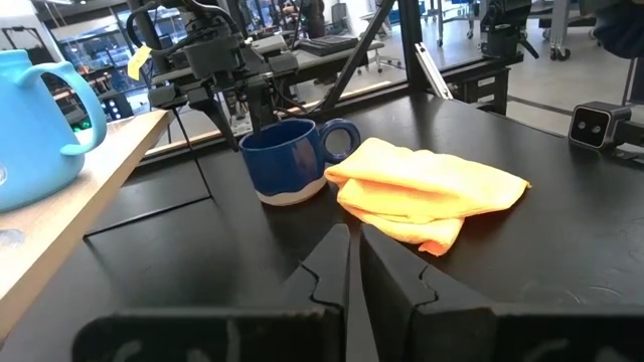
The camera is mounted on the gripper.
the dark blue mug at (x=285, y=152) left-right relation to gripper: Left.
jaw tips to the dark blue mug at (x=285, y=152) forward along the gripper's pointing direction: 282 millimeters.
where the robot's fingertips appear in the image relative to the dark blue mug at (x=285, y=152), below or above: Below.
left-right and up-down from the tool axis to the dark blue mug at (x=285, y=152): Left 58 millimeters; down 42 millimeters.
